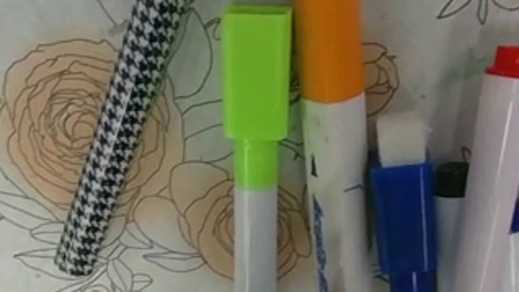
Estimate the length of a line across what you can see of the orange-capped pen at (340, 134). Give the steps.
True size ≈ 1.2 cm
Opposite edges: (304, 136), (366, 133)
Size in pixels = √((366 − 304)² + (136 − 133)²) = 62 px
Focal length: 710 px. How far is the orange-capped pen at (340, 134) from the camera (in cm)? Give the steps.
Distance from the camera = focal length × true size ÷ size in pixels = 710 × 1.2 ÷ 62 = 13.7 cm
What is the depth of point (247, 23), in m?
0.128
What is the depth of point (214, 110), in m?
0.147
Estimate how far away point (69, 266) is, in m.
0.162
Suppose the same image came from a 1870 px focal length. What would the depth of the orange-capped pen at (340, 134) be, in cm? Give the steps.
Distance from the camera = focal length × true size ÷ size in pixels = 1870 × 1.2 ÷ 62 = 36.2 cm
